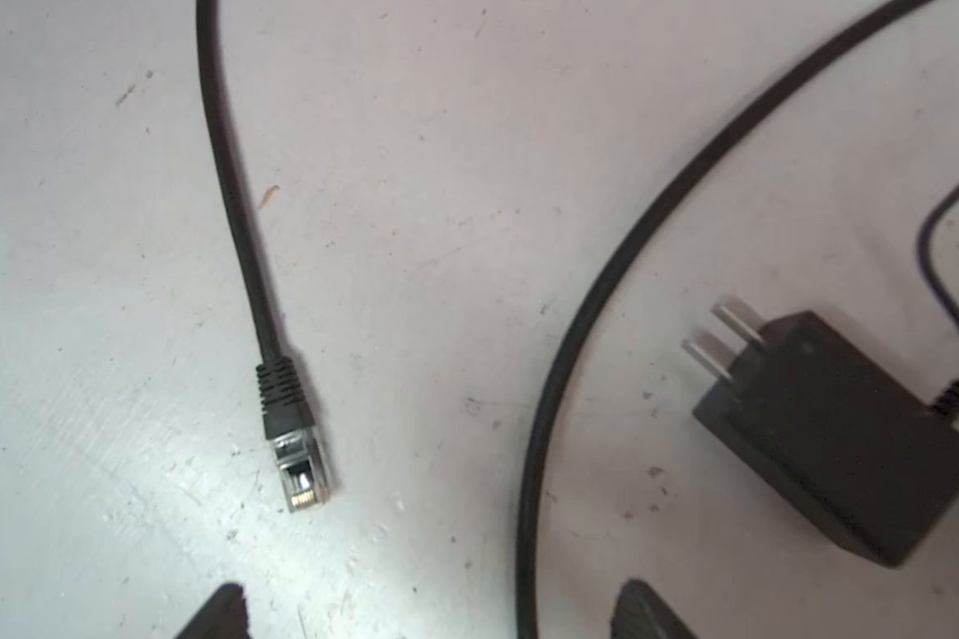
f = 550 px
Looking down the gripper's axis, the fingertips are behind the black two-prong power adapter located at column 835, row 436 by 0.042 meters.
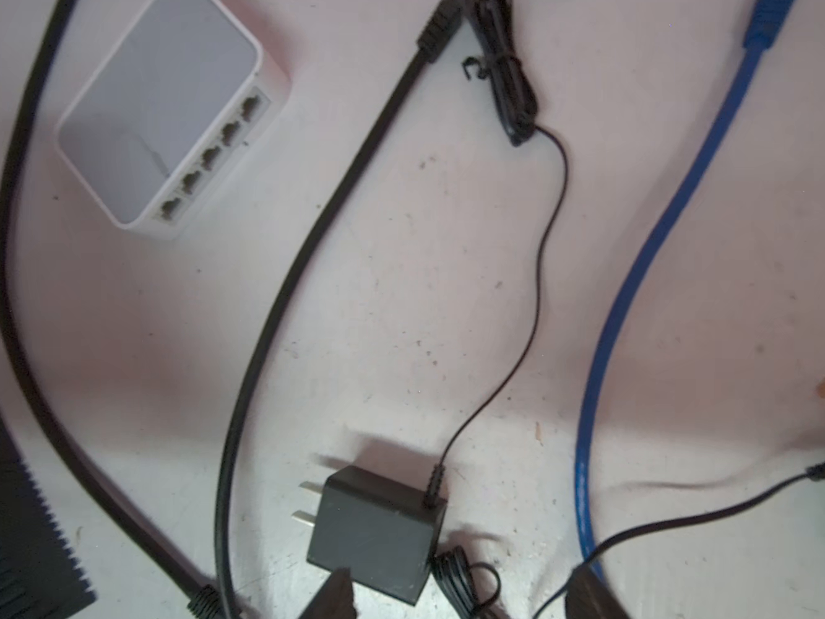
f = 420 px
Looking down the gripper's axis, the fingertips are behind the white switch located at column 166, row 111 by 0.158 meters.
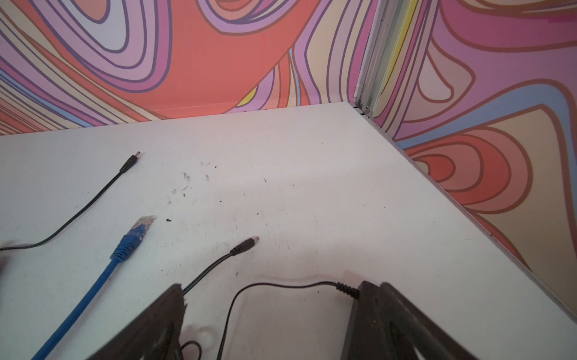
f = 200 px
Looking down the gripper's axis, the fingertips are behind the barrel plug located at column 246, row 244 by 0.077 meters.
